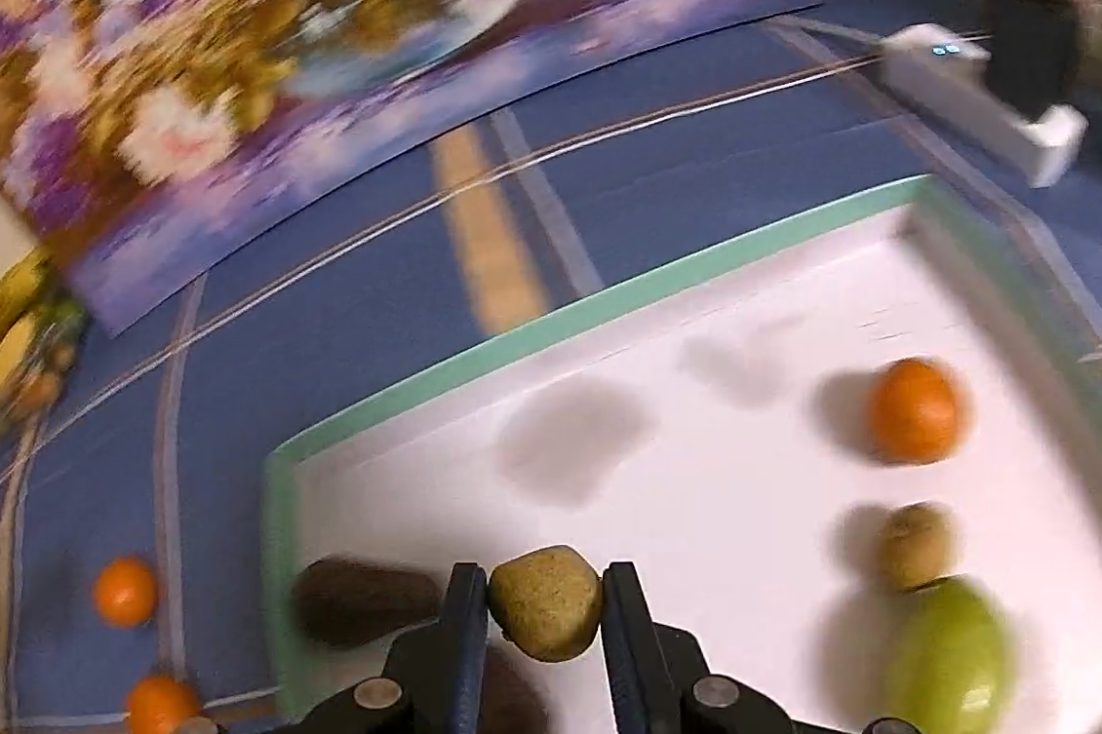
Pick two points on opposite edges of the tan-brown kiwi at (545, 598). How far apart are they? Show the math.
Physical size ≈ 2.4 cm
Edge pixels: (539, 548), (553, 662)
Size in pixels = sqrt((553 - 539)^2 + (662 - 548)^2) = 115 px
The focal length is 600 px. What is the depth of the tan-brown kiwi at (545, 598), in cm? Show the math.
Distance from the camera = focal length * physical size / size in pixels = 600 * 2.4 / 115 = 12.5 cm
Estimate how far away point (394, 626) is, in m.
0.194
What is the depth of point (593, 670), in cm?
18.2
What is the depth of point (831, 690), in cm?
15.5
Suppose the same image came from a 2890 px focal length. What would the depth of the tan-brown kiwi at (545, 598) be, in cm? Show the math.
Distance from the camera = focal length * physical size / size in pixels = 2890 * 2.4 / 115 = 60.3 cm
